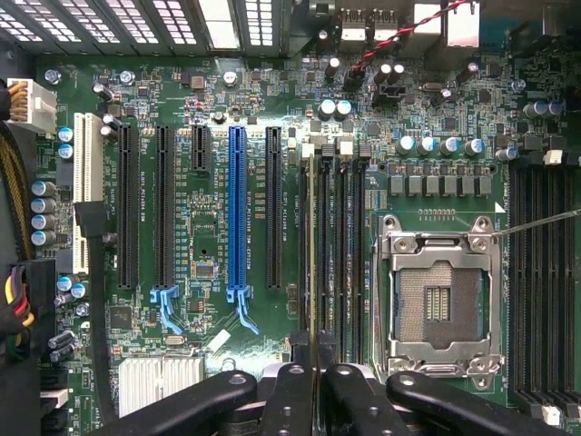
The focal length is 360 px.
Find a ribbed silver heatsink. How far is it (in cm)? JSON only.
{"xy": [162, 381], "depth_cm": 19.5}
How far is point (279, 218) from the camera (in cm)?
20.4
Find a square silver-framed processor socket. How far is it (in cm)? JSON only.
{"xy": [441, 299], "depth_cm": 20.6}
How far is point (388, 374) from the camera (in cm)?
20.4
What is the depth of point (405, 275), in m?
0.205
